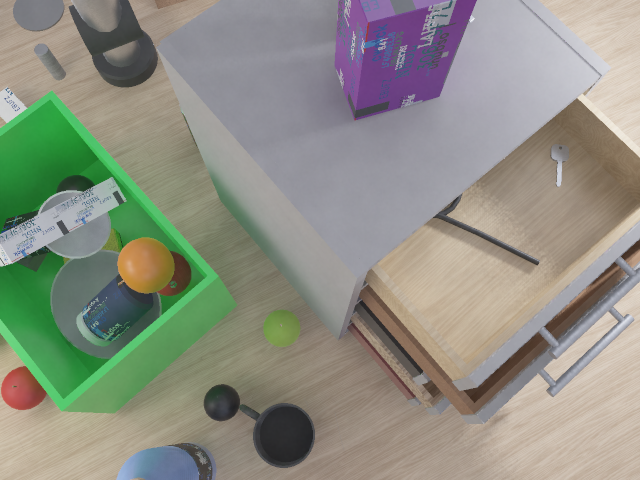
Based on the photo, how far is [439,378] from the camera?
699 mm

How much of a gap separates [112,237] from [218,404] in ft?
1.097

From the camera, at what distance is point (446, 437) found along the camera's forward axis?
1.001 metres

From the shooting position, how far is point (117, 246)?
1048 millimetres

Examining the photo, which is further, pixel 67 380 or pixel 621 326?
pixel 67 380

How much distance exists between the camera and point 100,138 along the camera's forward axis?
1.140 meters

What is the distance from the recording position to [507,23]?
66.6cm

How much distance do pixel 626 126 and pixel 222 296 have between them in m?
0.801

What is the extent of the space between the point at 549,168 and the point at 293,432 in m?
0.568

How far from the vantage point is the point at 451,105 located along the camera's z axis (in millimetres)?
639

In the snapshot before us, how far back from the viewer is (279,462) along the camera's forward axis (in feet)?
3.157

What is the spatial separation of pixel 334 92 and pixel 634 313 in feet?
2.363

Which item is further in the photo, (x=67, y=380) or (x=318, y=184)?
(x=67, y=380)

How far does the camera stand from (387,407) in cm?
101.3

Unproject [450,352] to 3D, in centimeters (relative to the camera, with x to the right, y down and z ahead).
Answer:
(12.5, 10.8, 59.9)

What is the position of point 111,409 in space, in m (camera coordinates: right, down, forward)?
(-0.324, 0.263, 0.972)
